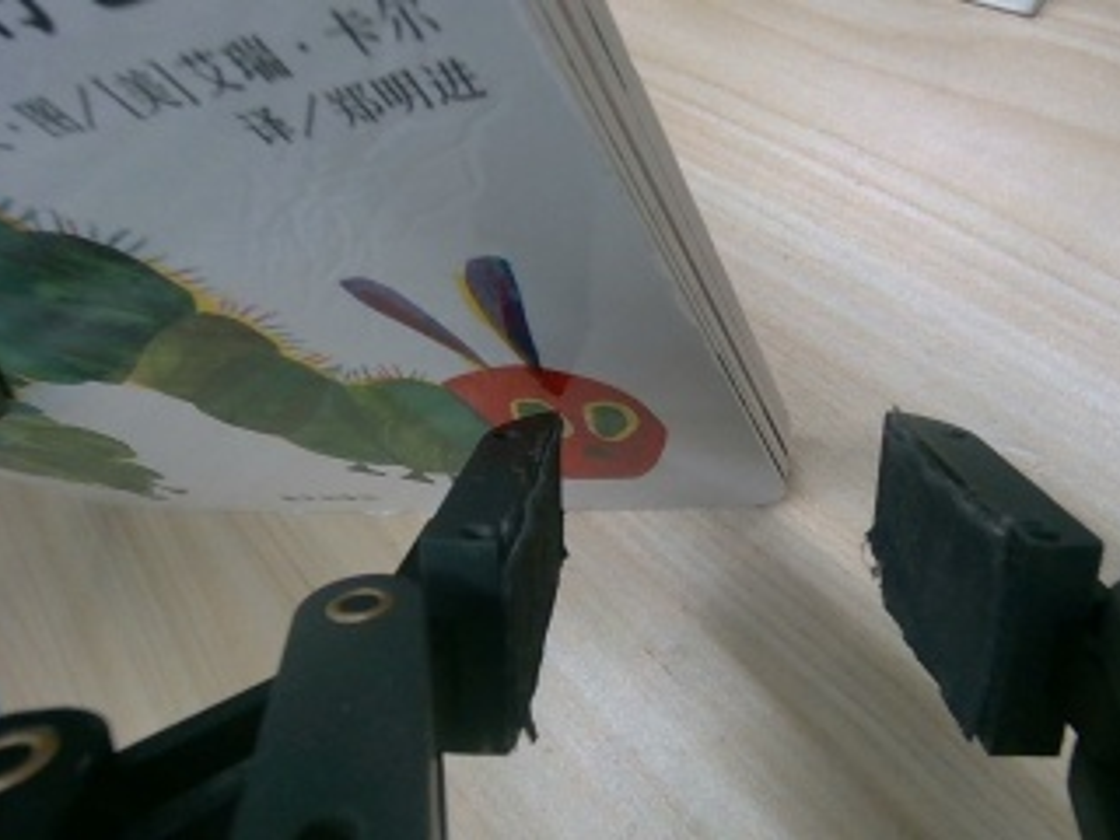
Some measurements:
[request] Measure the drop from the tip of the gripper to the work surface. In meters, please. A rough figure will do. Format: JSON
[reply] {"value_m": 0.03}
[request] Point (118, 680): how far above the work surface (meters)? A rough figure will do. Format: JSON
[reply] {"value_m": 0.00}
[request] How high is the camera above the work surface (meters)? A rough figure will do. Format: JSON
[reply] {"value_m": 0.14}
